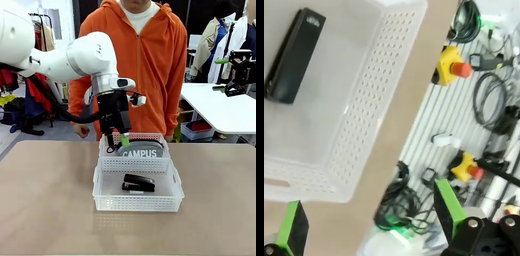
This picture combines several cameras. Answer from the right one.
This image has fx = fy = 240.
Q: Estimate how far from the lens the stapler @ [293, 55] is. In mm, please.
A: approx. 249 mm
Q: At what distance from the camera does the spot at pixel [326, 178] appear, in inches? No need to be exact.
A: approx. 13 in
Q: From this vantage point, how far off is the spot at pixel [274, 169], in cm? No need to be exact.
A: approx. 29 cm
